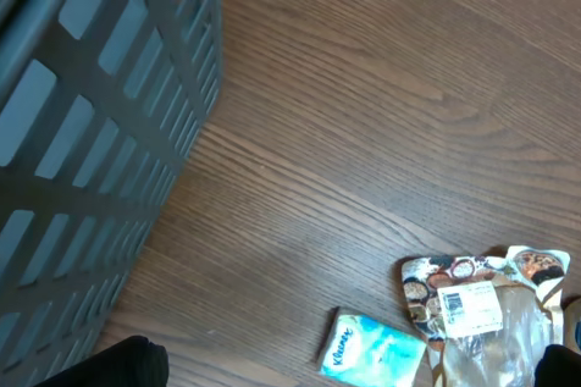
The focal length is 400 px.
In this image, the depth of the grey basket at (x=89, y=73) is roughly 5 in.
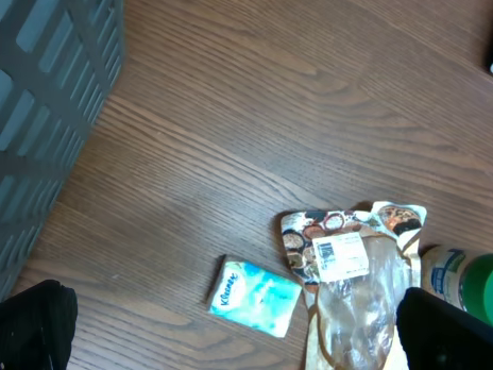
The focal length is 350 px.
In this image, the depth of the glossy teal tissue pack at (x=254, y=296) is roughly 12 in.
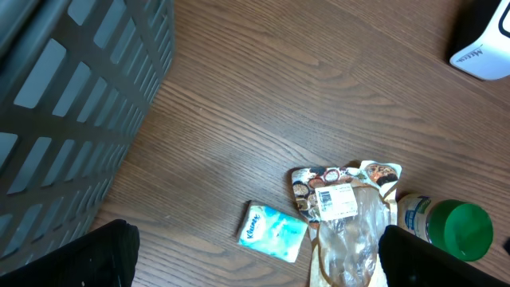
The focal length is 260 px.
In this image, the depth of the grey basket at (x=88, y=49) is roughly 5 in.
